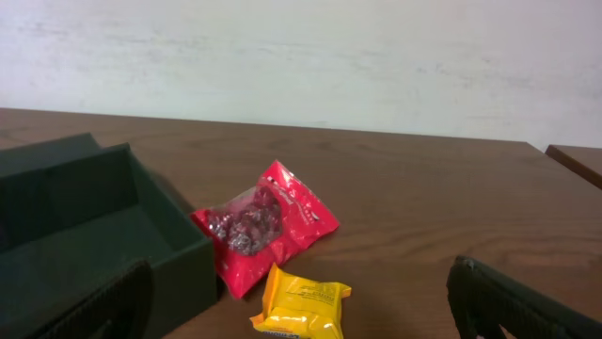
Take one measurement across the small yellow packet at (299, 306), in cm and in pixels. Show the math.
True size ≈ 6.7 cm
Endpoints: (263, 297), (341, 318)
Size in the image = √((341 - 263)² + (318 - 297)²) = 81 px
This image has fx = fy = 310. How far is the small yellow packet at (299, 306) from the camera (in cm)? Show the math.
Distance from the camera = focal length · true size / size in the image = 310 · 6.7 / 81 = 25.6 cm
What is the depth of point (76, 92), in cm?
57.4
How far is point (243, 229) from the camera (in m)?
0.30
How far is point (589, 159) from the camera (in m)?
0.61
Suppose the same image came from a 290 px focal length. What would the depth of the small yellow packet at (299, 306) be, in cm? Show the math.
Distance from the camera = focal length · true size / size in the image = 290 · 6.7 / 81 = 24.0 cm
